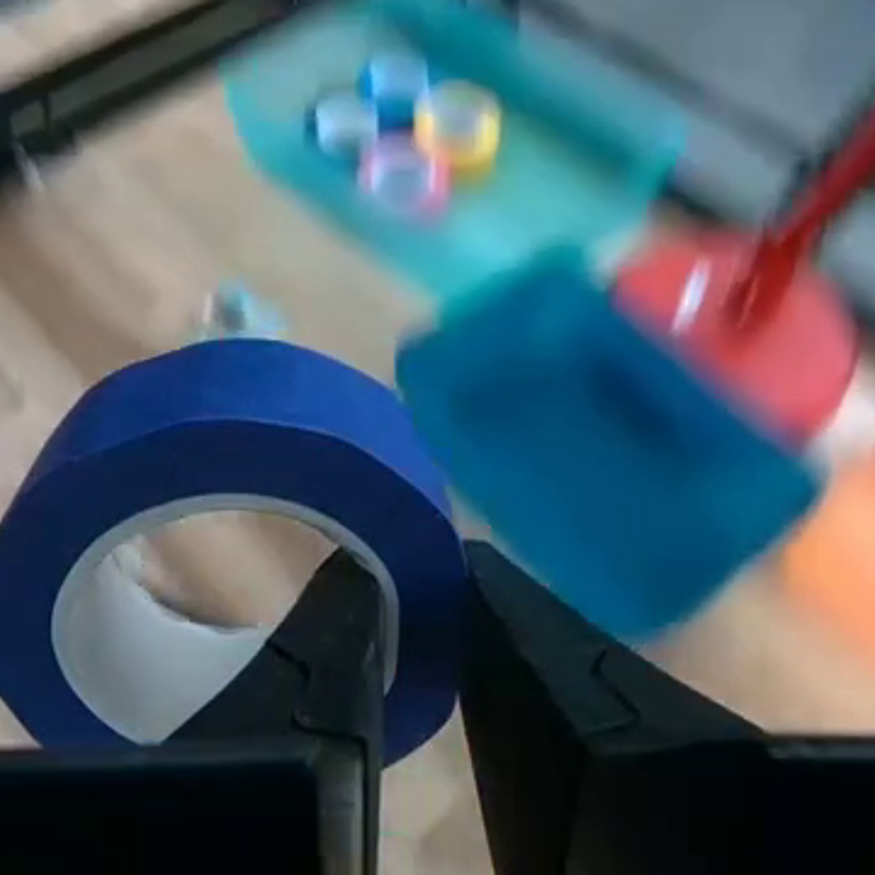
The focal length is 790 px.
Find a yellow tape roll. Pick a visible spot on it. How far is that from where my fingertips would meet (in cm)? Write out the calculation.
Where the fingertips would meet: at (428, 574), depth ≈ 10.9 cm
Yellow tape roll: at (458, 110), depth ≈ 56.6 cm
Forward = object depth − fingertip depth = 56.6 − 10.9 = 45.7 cm
Right of the fingertips ≈ 6.6 cm
Down from the fingertips ≈ -25.6 cm
Total distance = √(forward² + right² + down²) = √(45.7² + 6.6² + (-25.6)²) = 52.8 cm
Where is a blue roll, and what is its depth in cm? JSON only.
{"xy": [234, 424], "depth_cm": 8.5}
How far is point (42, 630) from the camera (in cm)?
9.6
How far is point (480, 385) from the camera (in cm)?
47.2
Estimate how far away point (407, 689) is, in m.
0.10
